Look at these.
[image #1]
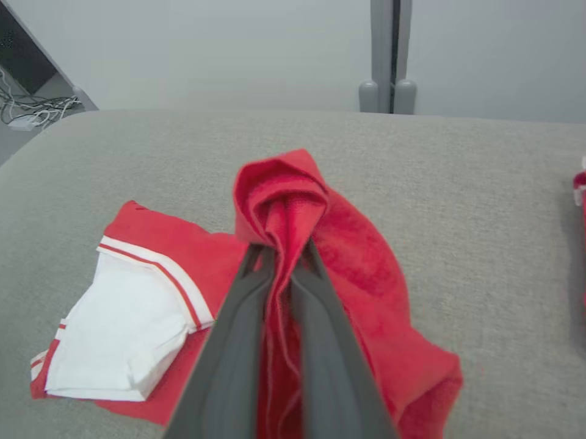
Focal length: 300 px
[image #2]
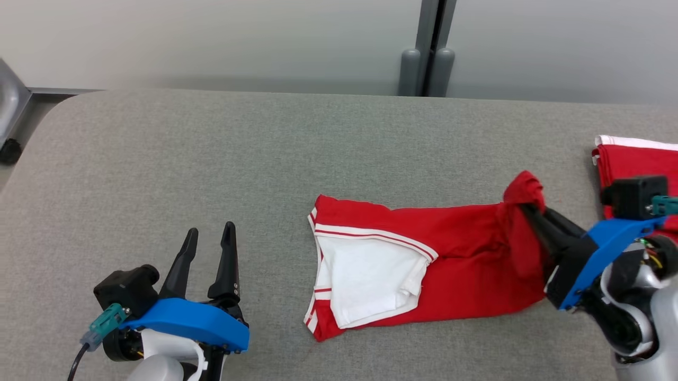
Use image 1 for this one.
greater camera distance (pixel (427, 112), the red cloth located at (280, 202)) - pixel (427, 112)
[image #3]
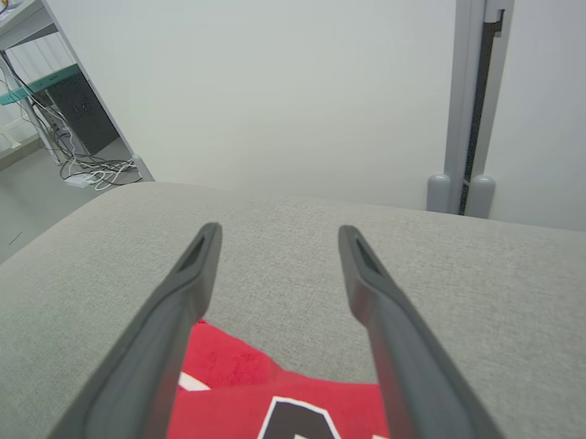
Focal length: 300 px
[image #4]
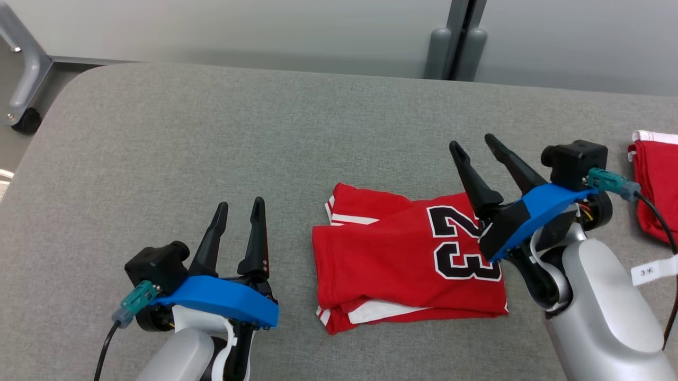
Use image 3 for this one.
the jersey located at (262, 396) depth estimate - 17.5 cm
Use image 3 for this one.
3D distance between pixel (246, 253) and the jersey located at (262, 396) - 17.2 cm
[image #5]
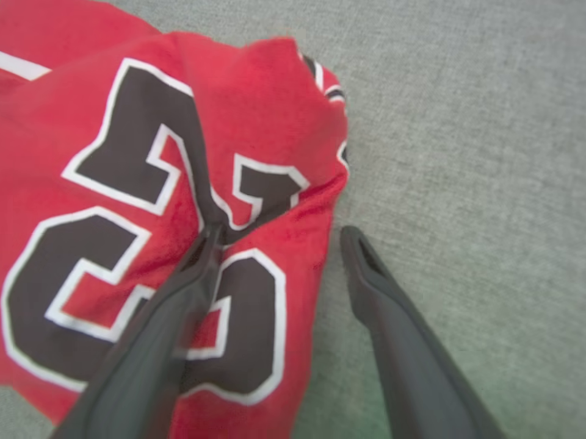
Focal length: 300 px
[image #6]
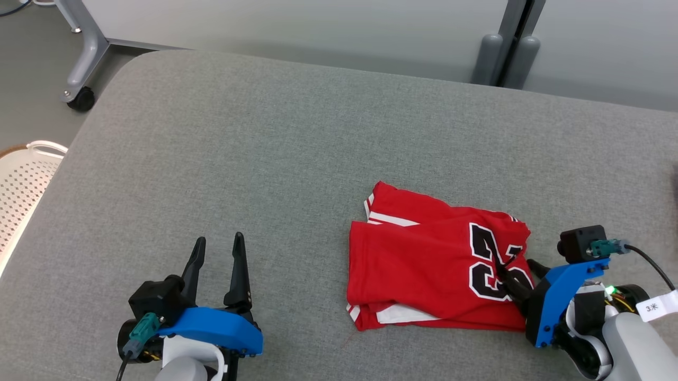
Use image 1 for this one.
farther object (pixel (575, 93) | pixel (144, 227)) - pixel (575, 93)
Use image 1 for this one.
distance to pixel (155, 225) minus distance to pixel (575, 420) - 11.8 cm
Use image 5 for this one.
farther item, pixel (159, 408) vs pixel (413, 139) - pixel (413, 139)
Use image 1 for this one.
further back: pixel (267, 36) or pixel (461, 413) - pixel (267, 36)
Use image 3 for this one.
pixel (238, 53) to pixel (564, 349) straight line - 66.7 cm
